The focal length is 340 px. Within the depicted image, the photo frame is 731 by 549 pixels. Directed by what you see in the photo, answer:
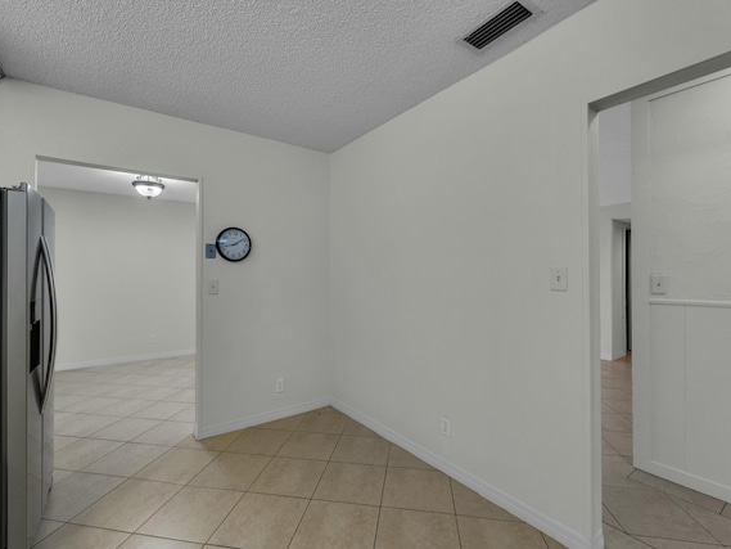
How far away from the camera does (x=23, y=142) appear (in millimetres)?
2099

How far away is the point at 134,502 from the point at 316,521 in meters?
1.10

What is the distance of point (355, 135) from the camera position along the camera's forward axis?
3.05 metres

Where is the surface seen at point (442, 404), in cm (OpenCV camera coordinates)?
(52, 88, 233)

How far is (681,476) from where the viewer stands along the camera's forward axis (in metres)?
2.17

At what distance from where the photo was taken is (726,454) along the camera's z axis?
2.02 meters

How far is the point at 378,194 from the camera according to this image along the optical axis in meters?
2.87

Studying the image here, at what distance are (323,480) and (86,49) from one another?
2.90 m

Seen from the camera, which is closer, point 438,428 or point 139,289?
point 438,428

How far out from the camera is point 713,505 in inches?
78.0

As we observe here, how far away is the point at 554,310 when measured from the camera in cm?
175

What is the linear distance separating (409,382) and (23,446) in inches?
84.1

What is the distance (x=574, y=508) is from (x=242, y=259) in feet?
8.96

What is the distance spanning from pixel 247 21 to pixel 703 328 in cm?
305

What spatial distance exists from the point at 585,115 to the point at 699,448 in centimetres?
208

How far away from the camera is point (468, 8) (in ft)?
5.27

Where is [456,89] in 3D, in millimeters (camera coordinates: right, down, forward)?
(586, -1198, 2228)

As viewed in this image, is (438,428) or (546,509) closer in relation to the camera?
(546,509)

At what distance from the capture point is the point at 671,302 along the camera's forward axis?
7.22 feet

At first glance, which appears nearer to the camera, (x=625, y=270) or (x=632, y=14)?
(x=632, y=14)

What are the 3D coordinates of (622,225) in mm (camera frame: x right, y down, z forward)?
(4126, -788, 5647)

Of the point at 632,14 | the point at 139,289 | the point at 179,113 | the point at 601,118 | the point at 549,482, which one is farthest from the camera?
the point at 139,289

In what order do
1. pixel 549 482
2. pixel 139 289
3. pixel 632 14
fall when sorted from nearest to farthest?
1. pixel 632 14
2. pixel 549 482
3. pixel 139 289
